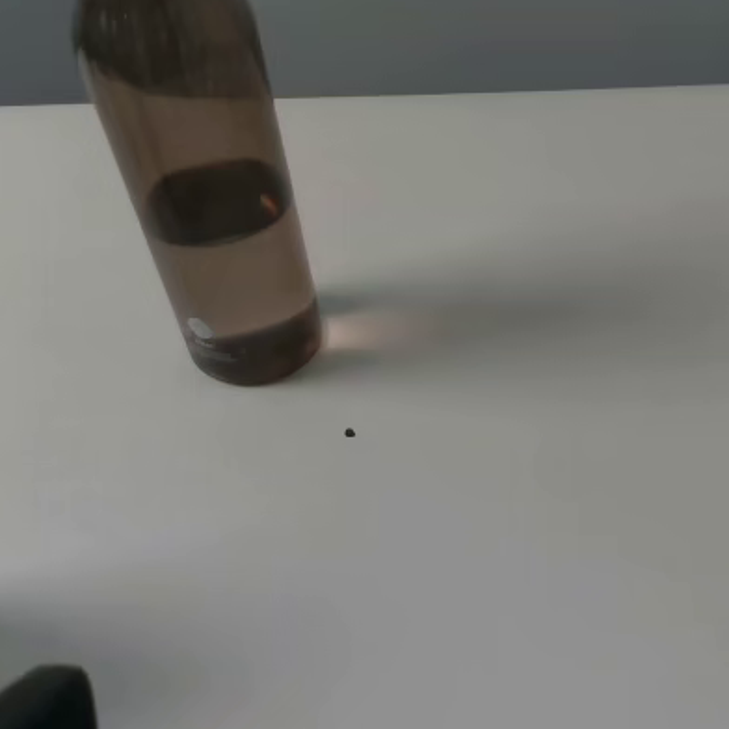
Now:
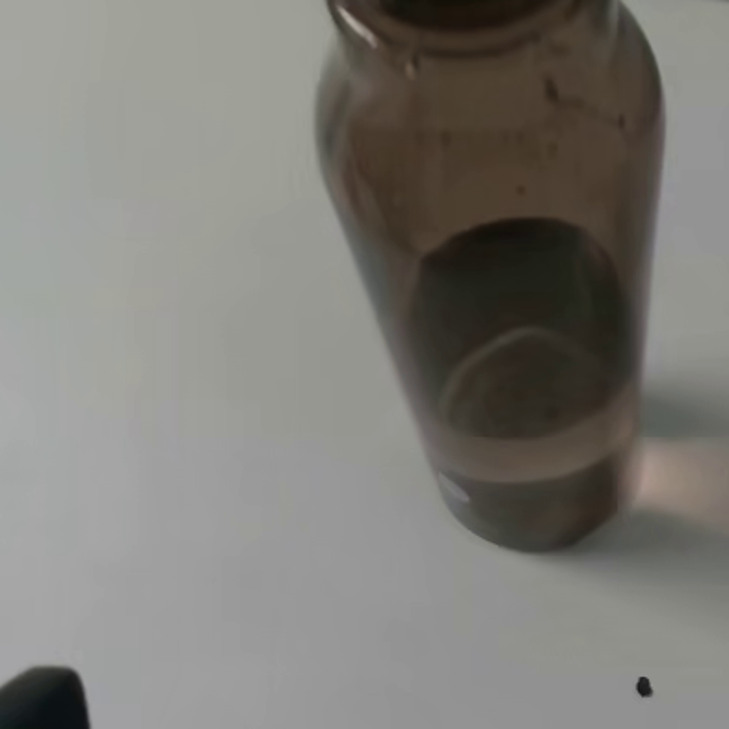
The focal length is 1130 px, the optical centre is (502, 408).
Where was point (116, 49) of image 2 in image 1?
out of view
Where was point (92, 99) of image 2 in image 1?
out of view
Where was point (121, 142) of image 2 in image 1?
out of view
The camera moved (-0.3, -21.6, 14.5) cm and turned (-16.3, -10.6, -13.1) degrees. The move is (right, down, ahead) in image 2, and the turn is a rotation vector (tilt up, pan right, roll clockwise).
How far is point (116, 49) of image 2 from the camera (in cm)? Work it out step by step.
In image 1: out of view, so can't triangulate
Estimated depth ≈ 47.0 cm
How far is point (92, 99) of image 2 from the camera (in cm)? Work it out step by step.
In image 1: out of view, so can't triangulate
Estimated depth ≈ 45.9 cm
